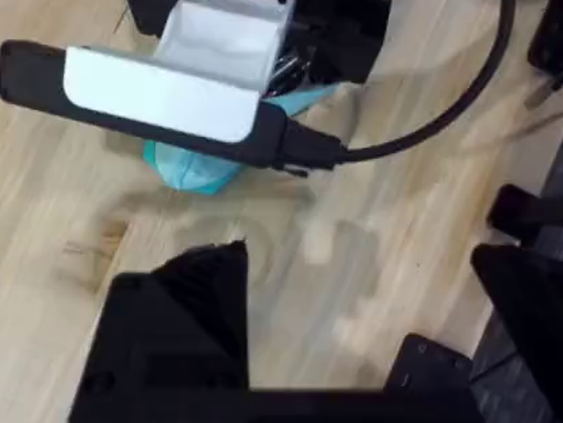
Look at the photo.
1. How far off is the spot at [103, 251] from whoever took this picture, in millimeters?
It's roughly 454 mm from the lens.
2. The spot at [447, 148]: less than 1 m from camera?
yep
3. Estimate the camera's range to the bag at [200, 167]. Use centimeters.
The camera is 40.2 cm from the bag at [200, 167].
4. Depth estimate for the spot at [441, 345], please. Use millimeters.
About 484 mm.
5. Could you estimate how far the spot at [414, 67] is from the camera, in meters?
Its depth is about 0.506 m.
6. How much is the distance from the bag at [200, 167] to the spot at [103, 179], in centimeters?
It comes to 11.7 cm.
